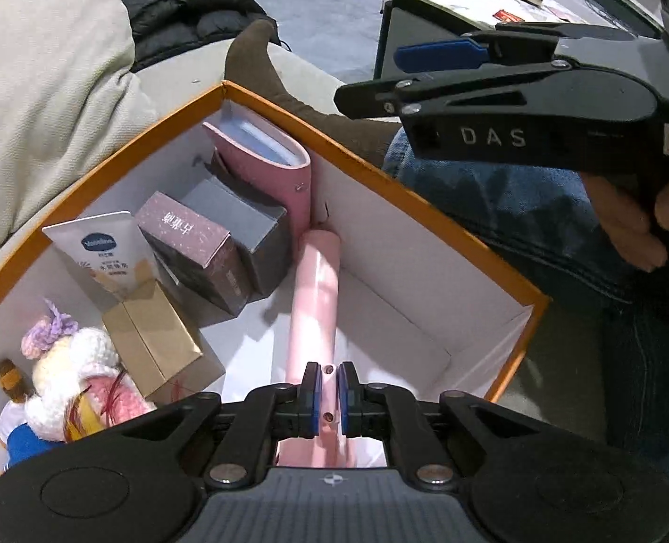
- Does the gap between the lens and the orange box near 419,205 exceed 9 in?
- no
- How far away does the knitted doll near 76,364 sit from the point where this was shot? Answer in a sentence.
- Its depth is about 5.6 in.
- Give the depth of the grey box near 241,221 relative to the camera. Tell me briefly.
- Maybe 7.2 in.
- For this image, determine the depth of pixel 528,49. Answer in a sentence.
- The depth is 4.1 in.
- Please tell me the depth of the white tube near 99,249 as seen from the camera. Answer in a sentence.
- Its depth is about 6.2 in.
